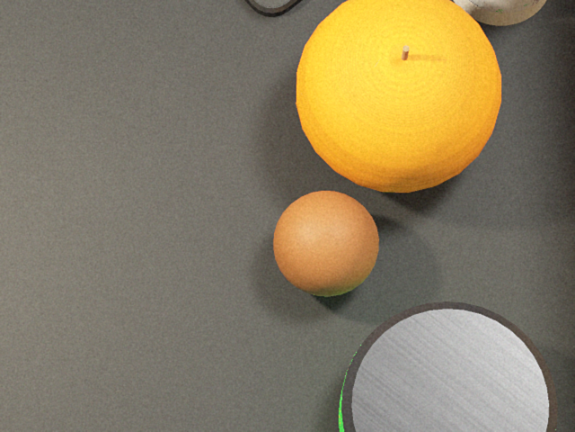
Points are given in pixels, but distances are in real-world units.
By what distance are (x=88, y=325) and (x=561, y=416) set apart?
0.20 m

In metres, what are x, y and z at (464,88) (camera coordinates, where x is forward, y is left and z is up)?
(0.834, -0.069, 0.050)

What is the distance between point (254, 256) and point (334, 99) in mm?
86

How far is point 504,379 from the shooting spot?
838mm

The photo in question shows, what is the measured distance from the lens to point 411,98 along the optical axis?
827 mm

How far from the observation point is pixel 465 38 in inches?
33.08

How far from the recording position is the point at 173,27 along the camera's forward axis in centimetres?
91.3

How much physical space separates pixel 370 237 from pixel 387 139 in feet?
0.14

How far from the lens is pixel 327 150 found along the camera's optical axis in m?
0.85

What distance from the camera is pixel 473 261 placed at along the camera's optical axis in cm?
88.7

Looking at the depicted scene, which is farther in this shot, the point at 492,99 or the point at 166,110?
the point at 166,110

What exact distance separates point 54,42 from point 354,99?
151mm

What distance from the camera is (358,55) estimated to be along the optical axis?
32.78 inches

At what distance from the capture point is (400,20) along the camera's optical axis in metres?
0.84

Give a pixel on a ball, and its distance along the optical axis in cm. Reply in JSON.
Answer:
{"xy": [325, 243], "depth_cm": 84.5}

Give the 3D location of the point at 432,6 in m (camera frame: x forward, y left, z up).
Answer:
(0.843, -0.057, 0.082)

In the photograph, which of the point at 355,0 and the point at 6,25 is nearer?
the point at 355,0
